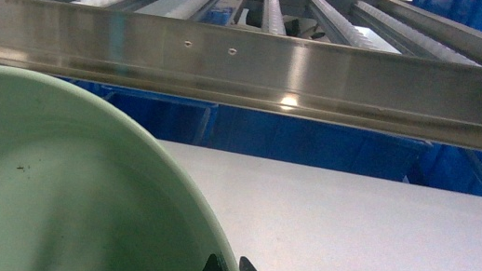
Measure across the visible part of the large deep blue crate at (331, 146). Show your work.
Physical span ≈ 45.7 cm
Endpoints: (214, 126), (415, 161)
Span in pixels = sqrt((415 - 214)^2 + (161 - 126)^2) = 204 px
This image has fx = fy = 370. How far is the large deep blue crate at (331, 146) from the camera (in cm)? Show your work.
Depth = focal length * physical span / span in pixels = 370 * 45.7 / 204 = 82.9 cm
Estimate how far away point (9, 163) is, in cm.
11.4
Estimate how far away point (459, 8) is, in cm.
89.4
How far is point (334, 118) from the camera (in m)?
0.505
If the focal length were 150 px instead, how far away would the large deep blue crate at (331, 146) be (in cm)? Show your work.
Depth = focal length * physical span / span in pixels = 150 * 45.7 / 204 = 33.6 cm
